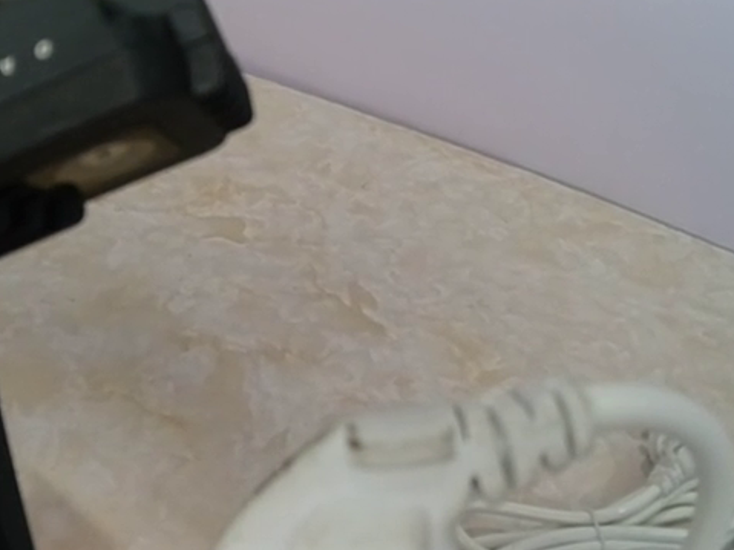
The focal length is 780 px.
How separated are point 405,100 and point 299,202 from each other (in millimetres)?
151

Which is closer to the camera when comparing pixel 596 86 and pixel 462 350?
pixel 462 350

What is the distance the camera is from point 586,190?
60.3 cm

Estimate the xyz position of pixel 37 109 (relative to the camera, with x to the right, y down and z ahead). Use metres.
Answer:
(-0.040, -0.021, 0.090)

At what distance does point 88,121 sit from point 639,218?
21.54 inches

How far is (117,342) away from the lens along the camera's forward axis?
44.6cm

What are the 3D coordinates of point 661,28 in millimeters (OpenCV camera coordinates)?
(201, -168, 507)

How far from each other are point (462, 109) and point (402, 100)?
5.4 centimetres

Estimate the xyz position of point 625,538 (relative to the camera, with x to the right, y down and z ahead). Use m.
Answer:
(0.124, 0.124, 0.353)

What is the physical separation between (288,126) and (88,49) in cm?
55.6

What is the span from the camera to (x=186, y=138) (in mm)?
112

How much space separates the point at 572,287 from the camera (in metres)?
0.517

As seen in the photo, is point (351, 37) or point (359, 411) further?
point (351, 37)

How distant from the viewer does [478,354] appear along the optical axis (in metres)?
0.464

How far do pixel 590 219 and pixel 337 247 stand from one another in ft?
0.636

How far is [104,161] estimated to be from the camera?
109mm

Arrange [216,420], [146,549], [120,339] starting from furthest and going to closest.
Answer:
[120,339] > [216,420] > [146,549]

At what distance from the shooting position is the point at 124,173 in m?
0.118

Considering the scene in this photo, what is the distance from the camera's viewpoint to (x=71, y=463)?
0.381m

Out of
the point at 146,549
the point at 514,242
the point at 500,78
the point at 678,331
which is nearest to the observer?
the point at 146,549

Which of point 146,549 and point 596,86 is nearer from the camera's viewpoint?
point 146,549

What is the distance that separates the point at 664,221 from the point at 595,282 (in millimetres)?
106

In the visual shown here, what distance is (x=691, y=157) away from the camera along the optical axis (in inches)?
21.45
